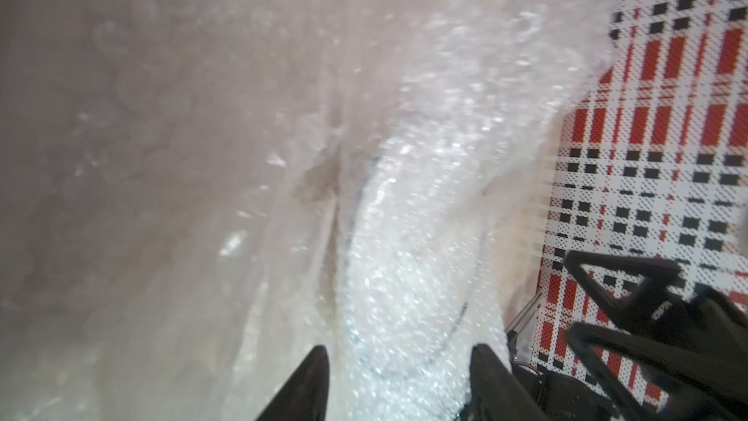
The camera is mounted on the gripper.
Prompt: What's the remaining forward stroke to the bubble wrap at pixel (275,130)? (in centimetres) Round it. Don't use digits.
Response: Six centimetres.

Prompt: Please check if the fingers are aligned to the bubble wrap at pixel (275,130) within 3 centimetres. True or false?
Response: False.

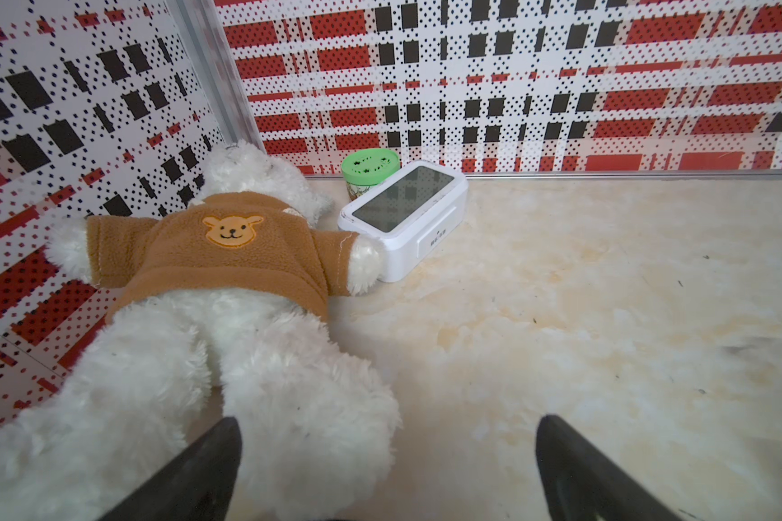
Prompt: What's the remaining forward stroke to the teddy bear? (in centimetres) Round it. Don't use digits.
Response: Eleven centimetres.

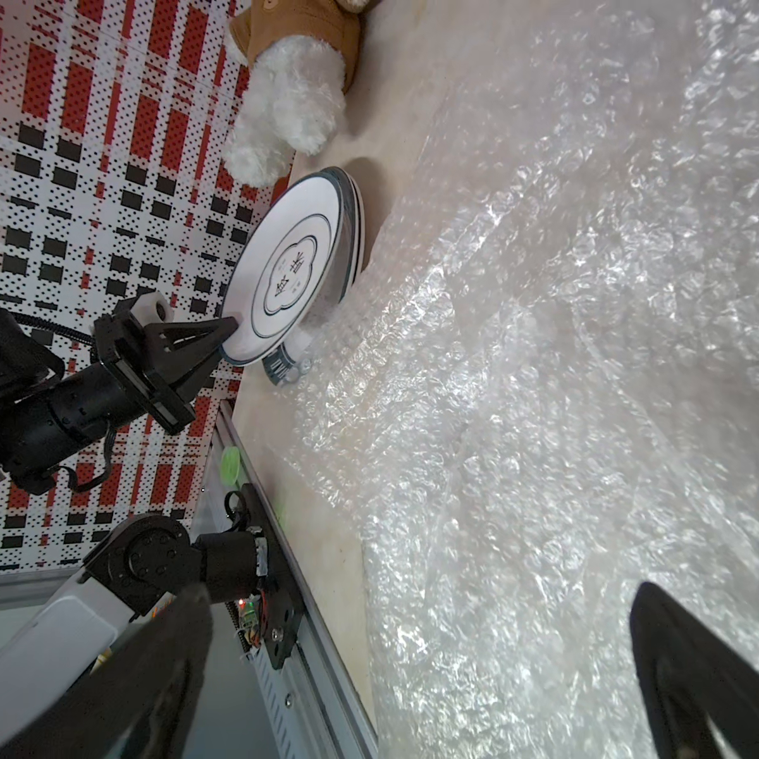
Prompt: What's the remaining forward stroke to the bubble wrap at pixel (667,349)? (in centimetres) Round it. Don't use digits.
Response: Nine centimetres.

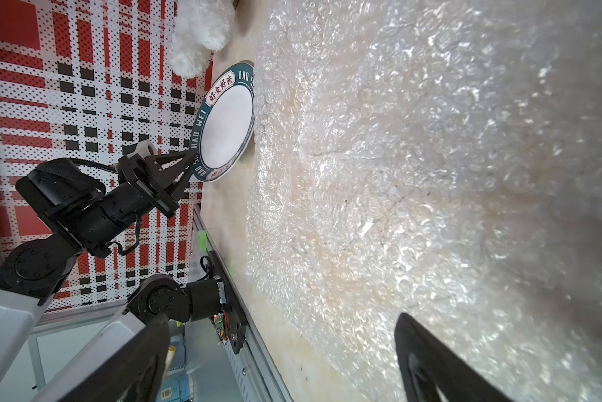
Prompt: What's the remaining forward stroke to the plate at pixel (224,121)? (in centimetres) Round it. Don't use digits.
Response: Thirty-six centimetres.

